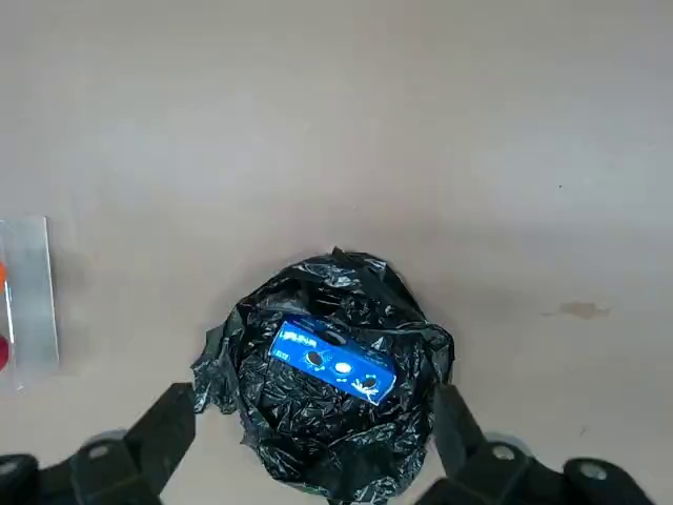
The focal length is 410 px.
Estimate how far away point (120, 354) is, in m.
0.624
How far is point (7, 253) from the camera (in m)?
0.587
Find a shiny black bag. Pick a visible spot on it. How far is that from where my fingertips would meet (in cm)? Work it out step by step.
Where the fingertips would meet: at (316, 390), depth ≈ 15.6 cm
Shiny black bag: at (326, 442), depth ≈ 63.6 cm
Forward = object depth − fingertip depth = 63.6 − 15.6 = 48.0 cm
Right of the fingertips ≈ -1.0 cm
Down from the fingertips ≈ 23.7 cm
Distance = √(forward² + right² + down²) = √(48.0² + (-1.0)² + 23.7²) = 53.5 cm
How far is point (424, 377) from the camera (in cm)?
60.8
